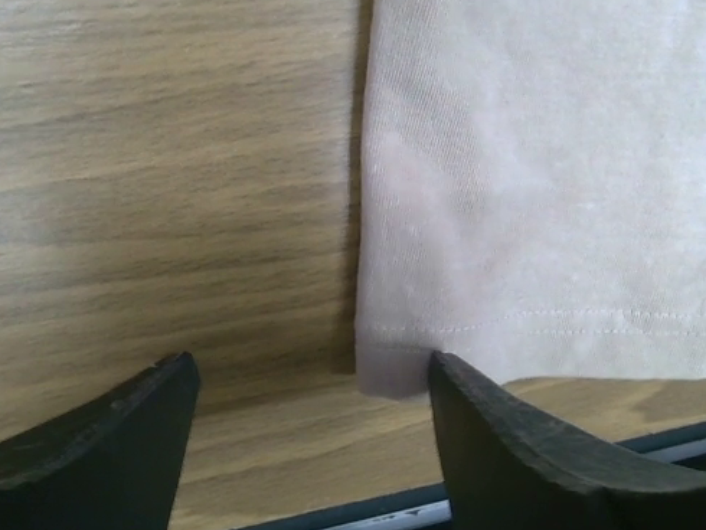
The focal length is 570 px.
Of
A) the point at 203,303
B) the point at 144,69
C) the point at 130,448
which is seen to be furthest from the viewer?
the point at 203,303

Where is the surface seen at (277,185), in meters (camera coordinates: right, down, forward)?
(-0.018, -0.019, 0.136)

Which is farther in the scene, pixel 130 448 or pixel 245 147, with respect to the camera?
pixel 245 147

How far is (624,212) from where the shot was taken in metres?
0.166

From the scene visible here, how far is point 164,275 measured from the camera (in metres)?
0.137

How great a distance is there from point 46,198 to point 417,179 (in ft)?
0.286

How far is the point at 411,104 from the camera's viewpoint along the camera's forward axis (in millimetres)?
138

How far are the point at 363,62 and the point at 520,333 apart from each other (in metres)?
0.092

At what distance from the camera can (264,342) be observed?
0.496ft

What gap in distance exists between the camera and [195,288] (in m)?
0.140

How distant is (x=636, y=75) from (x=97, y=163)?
136 mm

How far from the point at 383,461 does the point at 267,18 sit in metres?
0.133

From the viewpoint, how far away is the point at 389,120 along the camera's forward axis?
0.452ft

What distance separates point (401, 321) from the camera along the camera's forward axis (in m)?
0.159

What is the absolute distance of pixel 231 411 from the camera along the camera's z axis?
0.157 meters

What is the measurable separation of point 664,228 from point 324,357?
0.109 meters

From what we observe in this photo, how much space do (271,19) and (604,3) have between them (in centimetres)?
8.1

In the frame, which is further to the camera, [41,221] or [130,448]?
[41,221]

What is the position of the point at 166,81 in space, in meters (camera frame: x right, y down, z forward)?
(-0.040, -0.039, 0.121)

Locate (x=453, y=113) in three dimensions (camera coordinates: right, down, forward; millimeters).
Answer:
(24, -37, 142)

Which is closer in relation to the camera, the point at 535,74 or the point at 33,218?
the point at 33,218

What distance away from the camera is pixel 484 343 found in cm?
16.8

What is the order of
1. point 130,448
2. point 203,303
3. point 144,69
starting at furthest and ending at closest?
point 203,303
point 144,69
point 130,448
